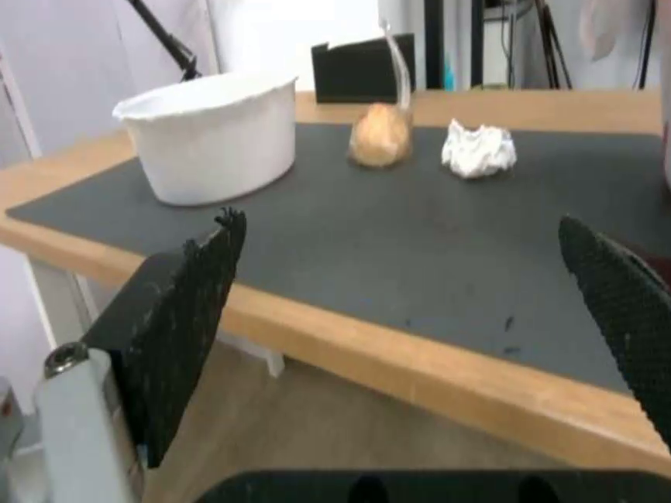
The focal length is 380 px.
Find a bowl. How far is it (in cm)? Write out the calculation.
Position in the image: (213, 135)
Opposite edges: (138, 155), (294, 120)
Apparent size = √((294 - 138)² + (155 - 120)²) = 160 px
True size ≈ 19.1 cm
Depth = focal length · true size / apparent size = 380 · 19.1 / 160 = 45.4 cm
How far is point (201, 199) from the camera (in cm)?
45.2
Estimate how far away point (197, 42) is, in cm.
114.5
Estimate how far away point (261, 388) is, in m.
1.257
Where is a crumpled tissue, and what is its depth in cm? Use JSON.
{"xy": [479, 149], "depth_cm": 44.0}
